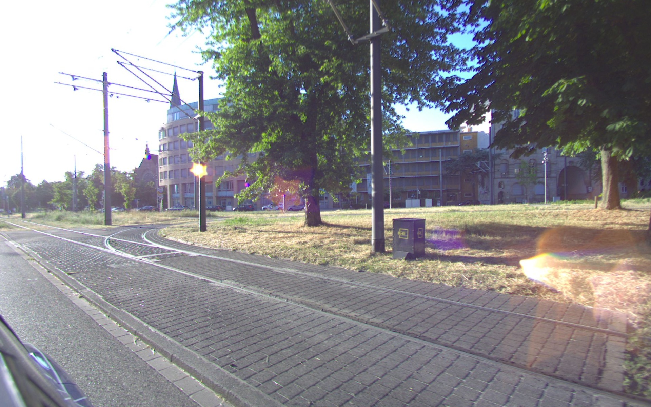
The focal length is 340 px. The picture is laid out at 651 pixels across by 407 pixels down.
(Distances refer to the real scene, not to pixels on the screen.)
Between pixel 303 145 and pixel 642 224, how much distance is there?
10779mm

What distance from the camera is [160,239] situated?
48.7 feet

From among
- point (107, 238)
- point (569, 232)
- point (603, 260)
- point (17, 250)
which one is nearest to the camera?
point (603, 260)

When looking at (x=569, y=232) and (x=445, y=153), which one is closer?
(x=569, y=232)

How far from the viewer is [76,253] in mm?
10580

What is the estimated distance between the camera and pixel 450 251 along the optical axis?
26.2 feet

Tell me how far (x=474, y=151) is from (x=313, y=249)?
74.1 meters

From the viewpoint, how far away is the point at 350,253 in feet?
27.7

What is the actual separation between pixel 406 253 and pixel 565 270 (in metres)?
2.82

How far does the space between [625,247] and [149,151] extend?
28.0 metres

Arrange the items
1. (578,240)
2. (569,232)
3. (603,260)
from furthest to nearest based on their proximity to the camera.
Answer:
(569,232) > (578,240) > (603,260)

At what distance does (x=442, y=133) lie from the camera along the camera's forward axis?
74.2 meters

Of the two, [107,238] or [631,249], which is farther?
[107,238]

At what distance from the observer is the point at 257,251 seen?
9605mm

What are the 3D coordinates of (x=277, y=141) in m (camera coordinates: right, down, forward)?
(-1.73, -2.38, 13.60)

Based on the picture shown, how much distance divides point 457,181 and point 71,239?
72247 mm

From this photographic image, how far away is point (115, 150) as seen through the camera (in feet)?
84.4

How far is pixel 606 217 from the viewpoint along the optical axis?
12.4 meters

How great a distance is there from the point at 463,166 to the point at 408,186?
14767 mm

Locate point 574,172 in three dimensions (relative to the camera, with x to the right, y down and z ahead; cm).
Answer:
(5441, -628, 7249)

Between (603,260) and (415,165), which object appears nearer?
(603,260)

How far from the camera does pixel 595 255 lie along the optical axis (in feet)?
21.4

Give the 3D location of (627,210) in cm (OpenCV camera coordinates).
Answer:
(1206, 31, 1329)
